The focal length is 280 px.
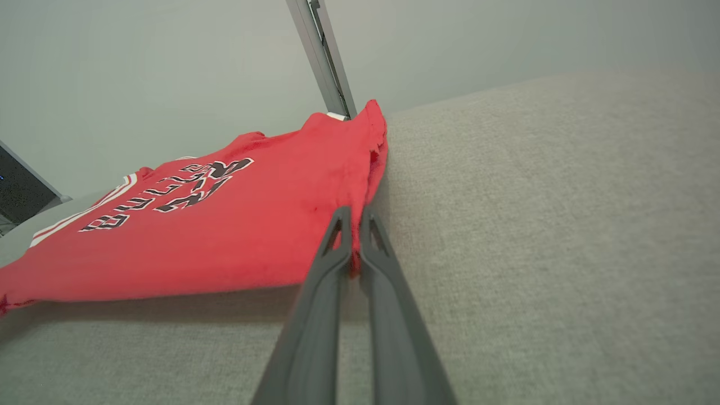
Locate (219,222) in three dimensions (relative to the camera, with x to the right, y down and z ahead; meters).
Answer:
(-0.103, 0.017, 0.204)

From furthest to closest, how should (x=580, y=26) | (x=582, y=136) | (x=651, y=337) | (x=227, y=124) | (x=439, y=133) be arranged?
(x=227, y=124)
(x=580, y=26)
(x=439, y=133)
(x=582, y=136)
(x=651, y=337)

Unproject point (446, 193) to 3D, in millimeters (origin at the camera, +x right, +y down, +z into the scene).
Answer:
(61, -4, 191)

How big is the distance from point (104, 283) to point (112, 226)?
95 mm

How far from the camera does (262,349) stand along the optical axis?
0.466 ft

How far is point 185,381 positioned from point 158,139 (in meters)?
0.764

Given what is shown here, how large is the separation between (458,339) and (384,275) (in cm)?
7.4

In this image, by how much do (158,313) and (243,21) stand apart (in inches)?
22.22

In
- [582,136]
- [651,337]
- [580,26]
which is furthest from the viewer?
[580,26]

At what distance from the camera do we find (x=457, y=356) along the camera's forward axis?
117 mm

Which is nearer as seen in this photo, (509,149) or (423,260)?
(423,260)

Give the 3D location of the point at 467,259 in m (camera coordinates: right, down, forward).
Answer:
(0.059, 0.032, 0.149)

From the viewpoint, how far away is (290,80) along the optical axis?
0.601 metres

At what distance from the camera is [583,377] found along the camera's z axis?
0.100m

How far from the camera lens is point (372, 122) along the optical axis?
25.9 cm

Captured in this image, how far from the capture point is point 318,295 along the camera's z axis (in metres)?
0.069

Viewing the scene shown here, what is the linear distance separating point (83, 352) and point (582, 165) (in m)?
0.353

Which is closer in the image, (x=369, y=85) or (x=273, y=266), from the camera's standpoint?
(x=273, y=266)

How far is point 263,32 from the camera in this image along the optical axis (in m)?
0.546

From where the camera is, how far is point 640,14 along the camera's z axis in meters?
0.456

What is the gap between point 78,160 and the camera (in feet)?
2.528

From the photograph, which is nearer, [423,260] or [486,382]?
[486,382]

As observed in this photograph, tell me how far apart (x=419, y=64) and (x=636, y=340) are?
1.859 ft
